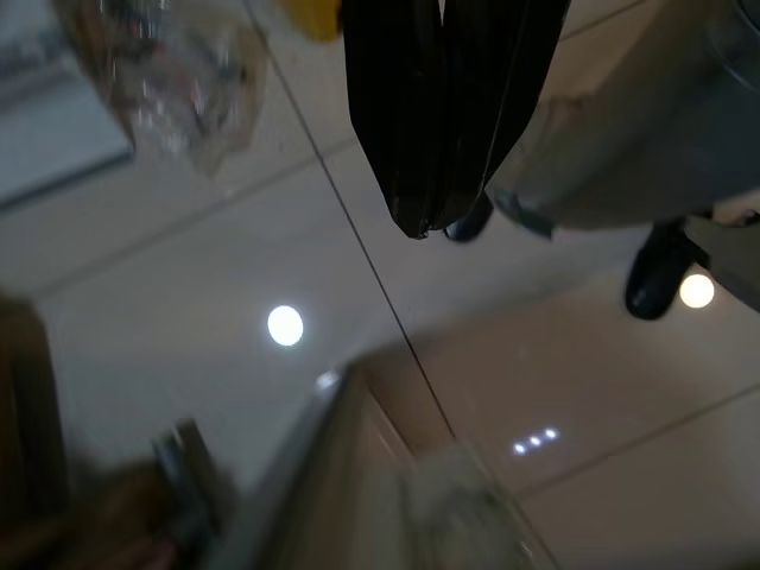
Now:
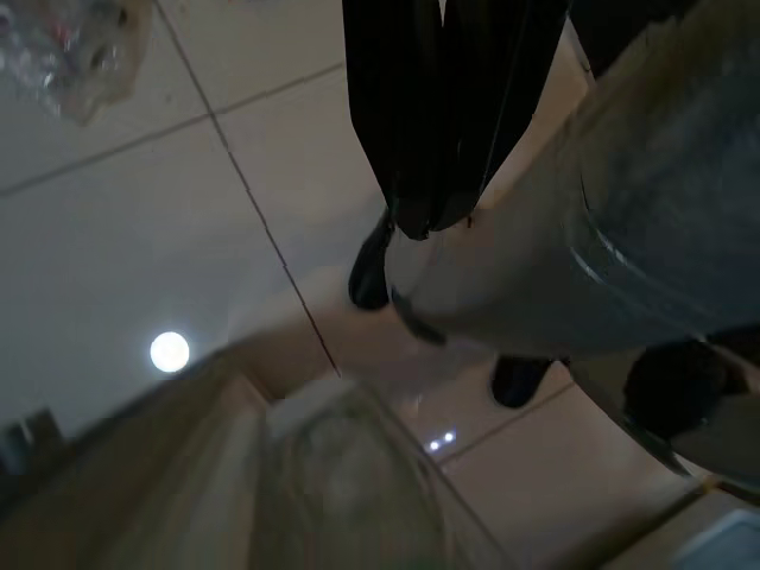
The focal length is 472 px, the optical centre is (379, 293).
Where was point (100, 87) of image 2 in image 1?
[224, 141]
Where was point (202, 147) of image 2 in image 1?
[311, 188]
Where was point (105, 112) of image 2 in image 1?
[229, 163]
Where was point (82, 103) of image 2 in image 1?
[211, 157]
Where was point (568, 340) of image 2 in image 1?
moved
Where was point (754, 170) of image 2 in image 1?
moved
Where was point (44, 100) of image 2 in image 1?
[181, 160]
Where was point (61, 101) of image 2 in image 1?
[193, 159]
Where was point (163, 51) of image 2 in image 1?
[276, 102]
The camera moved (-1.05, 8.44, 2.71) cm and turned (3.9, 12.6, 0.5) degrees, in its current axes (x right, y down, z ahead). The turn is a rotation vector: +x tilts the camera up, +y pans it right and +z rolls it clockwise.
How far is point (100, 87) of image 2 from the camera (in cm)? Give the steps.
In image 1: (224, 141)
Lens distortion: small
Without the rotation = (224, 141) rotated by (-3.9, -12.6, -0.5) degrees = (101, 164)
Shift in y = 164 - 87 = 77 px
Pixels from centre = 164 - 293 = -129 px
Depth = (focal length * move down - pixels from centre * move ahead) / shift = (472 * 8.44 - (-129) * 2.71) / 77 = (3983.68 - (-349.59)) / 77 = 4333.27 / 77 = 56.3 cm
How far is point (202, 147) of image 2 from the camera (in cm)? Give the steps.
In image 1: (311, 188)
Lens distortion: small
Without the rotation = (311, 188) rotated by (-3.9, -12.6, -0.5) degrees = (201, 217)
Shift in y = 217 - 147 = 70 px
Pixels from centre = 217 - 293 = -76 px
Depth = (focal length * move down - pixels from centre * move ahead) / shift = (472 * 8.44 - (-76) * 2.71) / 70 = (3983.68 - (-205.96)) / 70 = 4189.64 / 70 = 59.9 cm
